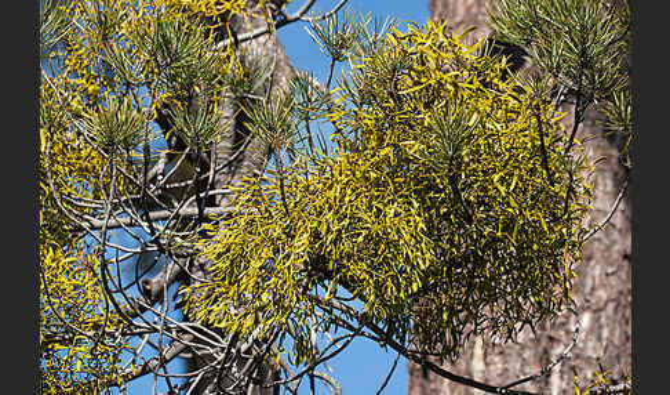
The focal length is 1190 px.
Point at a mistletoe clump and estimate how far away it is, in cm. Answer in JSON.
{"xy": [407, 210], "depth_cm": 141.9}
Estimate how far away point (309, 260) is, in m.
1.432
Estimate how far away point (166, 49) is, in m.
1.589
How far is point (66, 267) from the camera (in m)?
1.841
